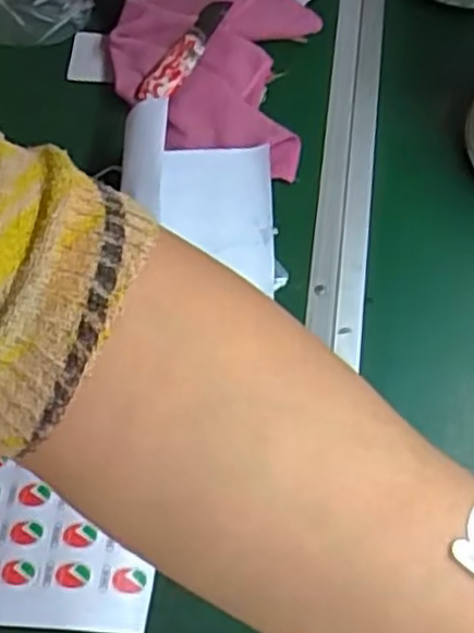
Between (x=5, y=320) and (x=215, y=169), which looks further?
(x=215, y=169)

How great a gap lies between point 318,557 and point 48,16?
58.0 cm

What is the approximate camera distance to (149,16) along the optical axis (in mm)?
609

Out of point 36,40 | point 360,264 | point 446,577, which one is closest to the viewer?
point 446,577

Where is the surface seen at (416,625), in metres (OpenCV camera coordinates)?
(0.051, 0.086, 0.218)

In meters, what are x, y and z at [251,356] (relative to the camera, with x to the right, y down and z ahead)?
(0.005, 0.012, 0.235)

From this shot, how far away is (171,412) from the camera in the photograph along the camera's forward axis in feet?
0.740

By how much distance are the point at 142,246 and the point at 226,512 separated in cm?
8.4

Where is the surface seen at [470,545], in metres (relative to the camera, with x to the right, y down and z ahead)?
(0.065, 0.064, 0.215)

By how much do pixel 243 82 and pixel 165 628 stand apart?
1.340 ft

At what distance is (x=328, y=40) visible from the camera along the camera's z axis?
65.8 cm

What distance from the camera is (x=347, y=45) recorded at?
660 mm

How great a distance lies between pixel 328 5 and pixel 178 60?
16.7cm

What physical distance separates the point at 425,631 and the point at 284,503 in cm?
5.2

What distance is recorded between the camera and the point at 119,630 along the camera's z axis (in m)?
0.448

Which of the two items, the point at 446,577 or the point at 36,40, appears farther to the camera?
the point at 36,40

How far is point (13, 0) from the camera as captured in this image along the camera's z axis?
0.670 metres

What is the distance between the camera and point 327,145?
60.7cm

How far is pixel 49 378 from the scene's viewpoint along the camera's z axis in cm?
23.0

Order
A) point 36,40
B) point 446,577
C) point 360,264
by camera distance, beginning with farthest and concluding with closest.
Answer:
point 36,40 > point 360,264 > point 446,577

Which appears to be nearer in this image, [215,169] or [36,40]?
[215,169]

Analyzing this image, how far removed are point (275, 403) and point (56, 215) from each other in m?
0.086

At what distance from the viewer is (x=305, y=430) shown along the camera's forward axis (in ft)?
0.746
